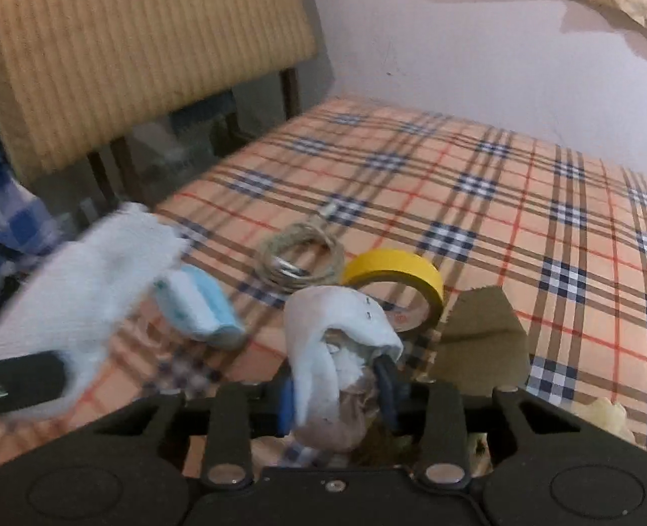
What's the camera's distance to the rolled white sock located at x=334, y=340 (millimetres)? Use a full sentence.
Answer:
The camera sees the rolled white sock located at x=334, y=340 at a depth of 134 mm.
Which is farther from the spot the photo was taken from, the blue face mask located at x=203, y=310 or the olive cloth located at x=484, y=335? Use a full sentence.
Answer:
For the blue face mask located at x=203, y=310 versus the olive cloth located at x=484, y=335, the deeper object is the blue face mask.
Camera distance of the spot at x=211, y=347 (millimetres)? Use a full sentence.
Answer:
The estimated depth of the spot at x=211, y=347 from the camera is 229 mm.
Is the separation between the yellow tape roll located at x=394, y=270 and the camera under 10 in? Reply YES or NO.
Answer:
YES
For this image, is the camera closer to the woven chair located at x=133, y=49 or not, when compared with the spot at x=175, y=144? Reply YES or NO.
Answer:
YES
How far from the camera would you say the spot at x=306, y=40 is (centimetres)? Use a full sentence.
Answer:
Looking through the camera, the spot at x=306, y=40 is about 82.1 cm away.
